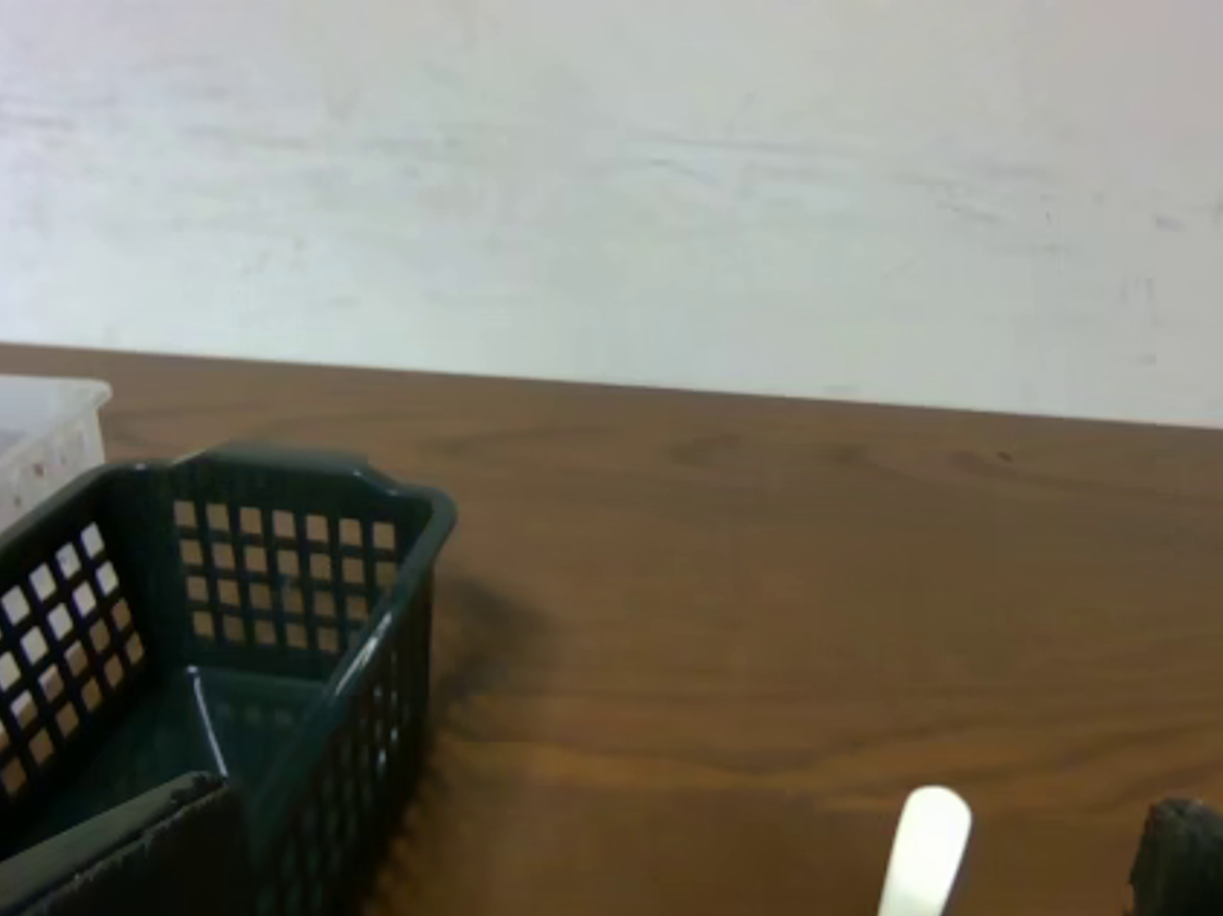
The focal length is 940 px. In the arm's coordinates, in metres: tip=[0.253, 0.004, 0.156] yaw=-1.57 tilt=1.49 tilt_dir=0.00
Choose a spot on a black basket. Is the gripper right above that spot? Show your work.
Black basket: at (85, 723)
Where the gripper would land: below the image
Error right in the image ≈ -0.200 m
Error up in the image ≈ 0.171 m
Image right, in the arm's axes = (cos(yaw), sin(yaw)) = (cos(-1.57), sin(-1.57)) = (0.001, -1.000)
Image up, in the arm's axes = (-sin(yaw), cos(yaw)) = (1.000, 0.001)
Move = error right × image right + error up × image up = -0.200 × (0.001, -1.000) + 0.171 × (1.000, 0.001) = (0.171, 0.200) m
New position = tip + move = (0.253, 0.004) + (0.171, 0.200) = (0.424, 0.204) m
Distance to move = √(0.171² + 0.200²) = 0.263 m
Lined up (within 0.02 m)? 0.263 ≥ 0.02, so no
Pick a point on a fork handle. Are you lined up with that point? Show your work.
Fork handle: at (911, 905)
Where the gripper would land: below the image
Error right in the image ≈ 0.071 m
Error up in the image ≈ 0.129 m
Image right, in the arm's axes = (cos(yaw), sin(yaw)) = (cos(-1.57), sin(-1.57)) = (0.001, -1.000)
Image up, in the arm's axes = (-sin(yaw), cos(yaw)) = (1.000, 0.001)
Move = error right × image right + error up × image up = 0.071 × (0.001, -1.000) + 0.129 × (1.000, 0.001) = (0.129, -0.071) m
New position = tip + move = (0.253, 0.004) + (0.129, -0.071) = (0.382, -0.067) m
Distance to move = √(0.129² + (-0.071)²) = 0.147 m
Lined up (within 0.02 m)? 0.147 ≥ 0.02, so no
